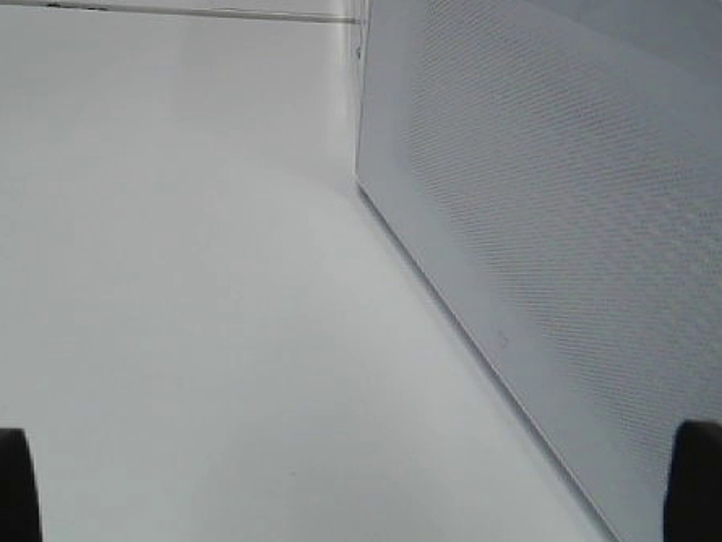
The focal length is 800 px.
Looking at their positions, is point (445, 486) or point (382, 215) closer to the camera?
point (445, 486)

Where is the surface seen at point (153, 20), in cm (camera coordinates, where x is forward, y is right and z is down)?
(69.6, -17.9, -21.7)

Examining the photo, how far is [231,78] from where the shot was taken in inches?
25.32

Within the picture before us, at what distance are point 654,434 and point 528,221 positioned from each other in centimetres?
10.9

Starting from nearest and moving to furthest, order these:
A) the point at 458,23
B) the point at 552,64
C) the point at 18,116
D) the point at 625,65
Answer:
the point at 625,65, the point at 552,64, the point at 458,23, the point at 18,116

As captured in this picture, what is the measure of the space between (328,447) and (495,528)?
0.306 ft

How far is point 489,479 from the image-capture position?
41.1 cm

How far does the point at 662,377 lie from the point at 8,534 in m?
0.27

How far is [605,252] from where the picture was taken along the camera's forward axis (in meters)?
0.33

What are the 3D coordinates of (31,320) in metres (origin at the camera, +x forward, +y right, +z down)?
(0.469, -0.192, 0.029)

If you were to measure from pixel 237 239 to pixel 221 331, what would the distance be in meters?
0.08

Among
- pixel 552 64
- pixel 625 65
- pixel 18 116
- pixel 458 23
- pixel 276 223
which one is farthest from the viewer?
pixel 18 116

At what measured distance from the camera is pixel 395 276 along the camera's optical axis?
0.50m

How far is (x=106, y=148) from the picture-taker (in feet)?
1.90

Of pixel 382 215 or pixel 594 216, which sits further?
pixel 382 215

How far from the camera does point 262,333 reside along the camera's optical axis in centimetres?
46.9

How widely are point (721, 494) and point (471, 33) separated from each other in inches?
11.84

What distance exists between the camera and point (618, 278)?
32.7 cm

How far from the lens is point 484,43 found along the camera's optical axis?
365 millimetres

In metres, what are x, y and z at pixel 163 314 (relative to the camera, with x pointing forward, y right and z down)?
(0.476, -0.118, 0.026)

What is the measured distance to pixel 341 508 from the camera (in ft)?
1.30

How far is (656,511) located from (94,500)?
0.26m

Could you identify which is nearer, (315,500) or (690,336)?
(690,336)
